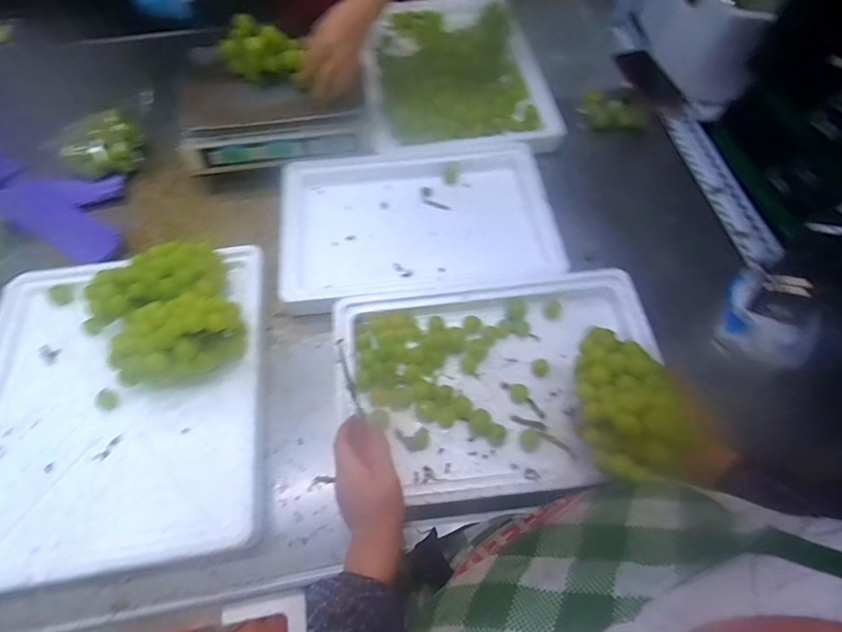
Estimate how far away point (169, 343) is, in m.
0.552
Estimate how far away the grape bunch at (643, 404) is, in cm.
48.1
